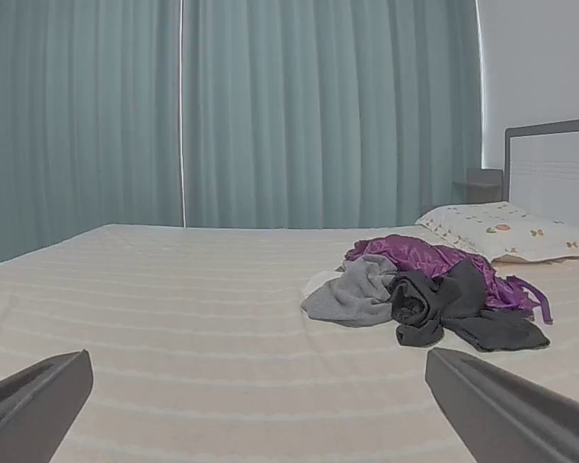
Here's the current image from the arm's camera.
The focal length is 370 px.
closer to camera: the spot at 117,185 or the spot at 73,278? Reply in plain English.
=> Should be the spot at 73,278.
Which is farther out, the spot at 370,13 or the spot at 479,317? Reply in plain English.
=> The more distant is the spot at 370,13.
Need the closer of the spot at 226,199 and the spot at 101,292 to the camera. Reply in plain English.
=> That's the spot at 101,292.
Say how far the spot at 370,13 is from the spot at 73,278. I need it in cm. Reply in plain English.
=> 188 cm
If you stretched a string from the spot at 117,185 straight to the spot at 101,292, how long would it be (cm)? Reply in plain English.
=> 134 cm
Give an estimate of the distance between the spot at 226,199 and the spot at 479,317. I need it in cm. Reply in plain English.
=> Around 153 cm, point to point.
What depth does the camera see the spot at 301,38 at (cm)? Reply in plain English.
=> 179 cm or so.
